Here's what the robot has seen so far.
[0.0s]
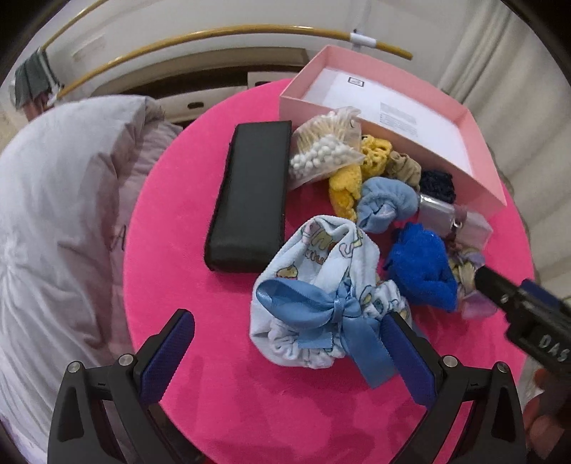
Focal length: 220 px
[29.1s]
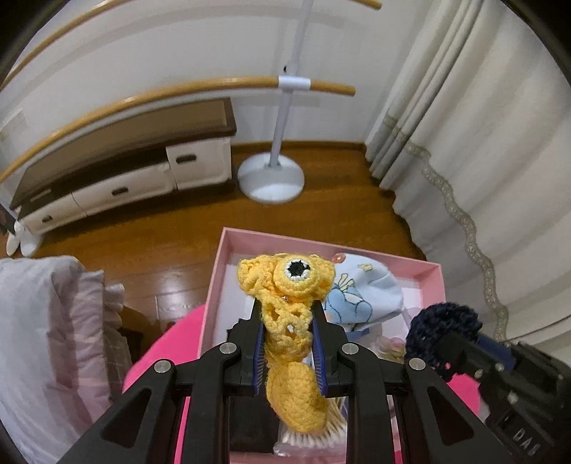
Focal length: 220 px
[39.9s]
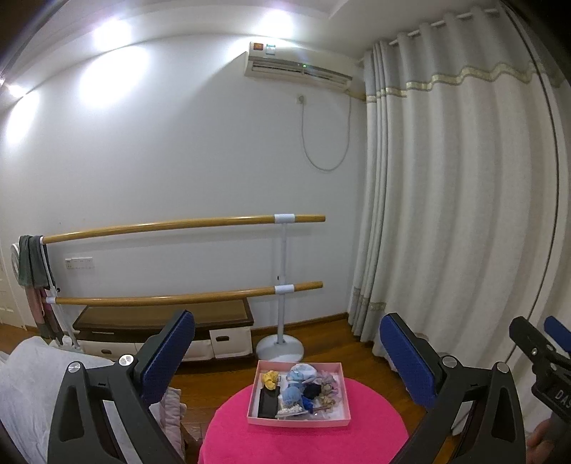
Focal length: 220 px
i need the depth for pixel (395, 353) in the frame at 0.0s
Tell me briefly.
The camera is 9.2 centimetres from pixel (395, 353) in the frame at 0.0s.
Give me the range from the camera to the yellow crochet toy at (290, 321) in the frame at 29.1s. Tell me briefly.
10.3 centimetres from the camera.
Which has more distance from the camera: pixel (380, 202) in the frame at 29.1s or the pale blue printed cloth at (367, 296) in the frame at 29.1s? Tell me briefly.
That's pixel (380, 202) in the frame at 29.1s.
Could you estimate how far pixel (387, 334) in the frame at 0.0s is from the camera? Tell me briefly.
Somewhere near 10.5 centimetres.
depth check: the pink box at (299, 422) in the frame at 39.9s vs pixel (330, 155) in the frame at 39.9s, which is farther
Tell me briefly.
Pixel (330, 155) in the frame at 39.9s, by depth.
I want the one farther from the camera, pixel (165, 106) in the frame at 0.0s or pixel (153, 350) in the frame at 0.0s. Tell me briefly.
Pixel (165, 106) in the frame at 0.0s is farther.
